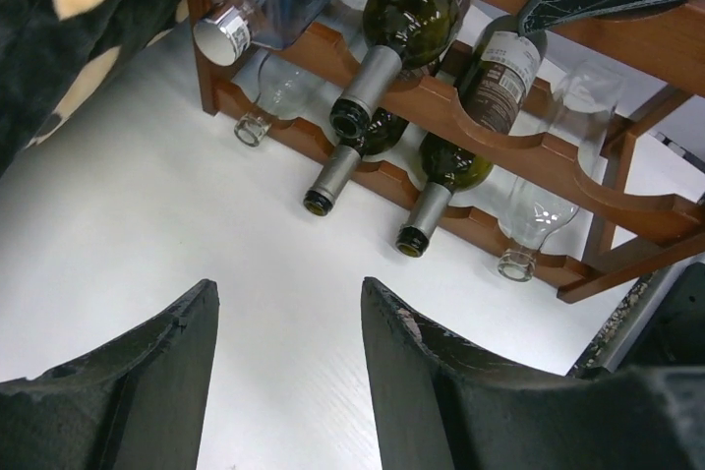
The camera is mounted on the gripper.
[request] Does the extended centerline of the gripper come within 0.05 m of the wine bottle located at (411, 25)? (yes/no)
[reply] no
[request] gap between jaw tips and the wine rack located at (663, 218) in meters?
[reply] 0.299
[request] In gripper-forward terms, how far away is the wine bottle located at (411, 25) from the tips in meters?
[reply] 0.242
